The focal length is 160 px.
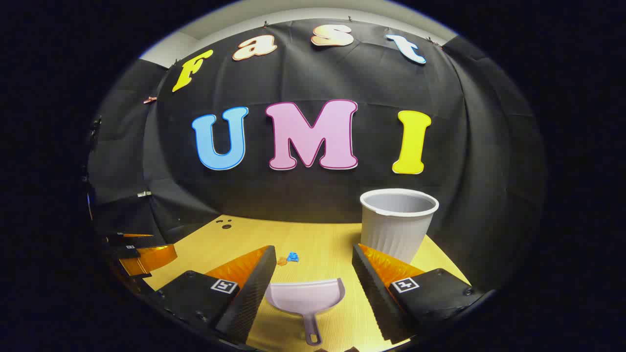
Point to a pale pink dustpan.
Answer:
[305,299]

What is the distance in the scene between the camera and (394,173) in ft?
1.993

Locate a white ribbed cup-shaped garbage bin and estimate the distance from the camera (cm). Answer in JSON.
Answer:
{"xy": [397, 222], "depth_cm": 30.0}

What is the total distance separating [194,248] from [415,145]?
1.042 m

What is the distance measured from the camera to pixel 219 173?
664 millimetres

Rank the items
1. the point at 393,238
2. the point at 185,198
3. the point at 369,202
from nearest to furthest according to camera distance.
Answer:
the point at 393,238 → the point at 369,202 → the point at 185,198

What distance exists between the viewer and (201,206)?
698 mm

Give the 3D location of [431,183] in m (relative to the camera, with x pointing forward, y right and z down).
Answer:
(0.597, 0.560, 0.020)

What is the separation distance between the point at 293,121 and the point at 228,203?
0.559 metres

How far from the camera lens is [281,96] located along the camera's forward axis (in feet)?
1.792

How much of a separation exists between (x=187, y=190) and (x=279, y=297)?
75.7 cm

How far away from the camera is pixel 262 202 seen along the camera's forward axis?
2.295ft

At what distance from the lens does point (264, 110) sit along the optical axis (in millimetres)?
569

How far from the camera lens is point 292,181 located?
2.141 ft

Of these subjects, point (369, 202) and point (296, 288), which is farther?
point (369, 202)

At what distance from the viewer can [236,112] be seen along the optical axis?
0.559m

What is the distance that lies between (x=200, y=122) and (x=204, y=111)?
6.5cm

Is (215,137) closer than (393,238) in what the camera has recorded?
No

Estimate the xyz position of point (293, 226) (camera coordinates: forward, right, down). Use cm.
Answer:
(70.2, -9.8, 25.0)
